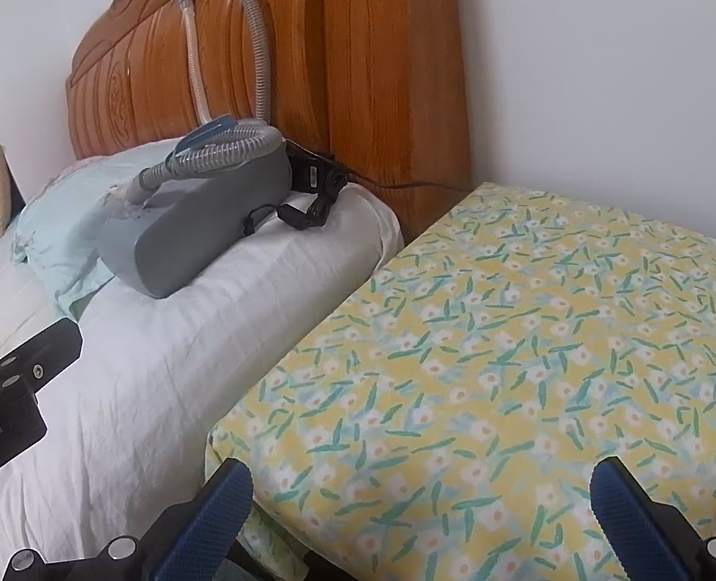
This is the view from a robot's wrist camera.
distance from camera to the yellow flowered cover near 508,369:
32.0 cm
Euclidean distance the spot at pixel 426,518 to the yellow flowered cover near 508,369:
14.3 cm
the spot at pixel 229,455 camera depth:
32.6 cm
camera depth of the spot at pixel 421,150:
50.3 cm
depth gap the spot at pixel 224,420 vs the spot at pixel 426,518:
10.5 cm
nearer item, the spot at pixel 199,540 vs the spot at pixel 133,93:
the spot at pixel 199,540
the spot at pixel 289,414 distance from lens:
33.2 cm
